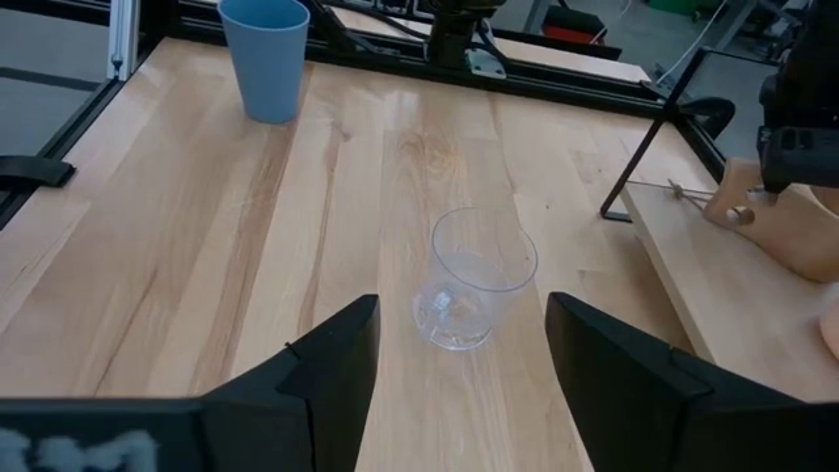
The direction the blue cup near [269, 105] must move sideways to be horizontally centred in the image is right.
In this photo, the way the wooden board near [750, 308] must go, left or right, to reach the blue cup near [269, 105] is left.
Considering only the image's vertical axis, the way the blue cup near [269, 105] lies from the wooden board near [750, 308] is up.
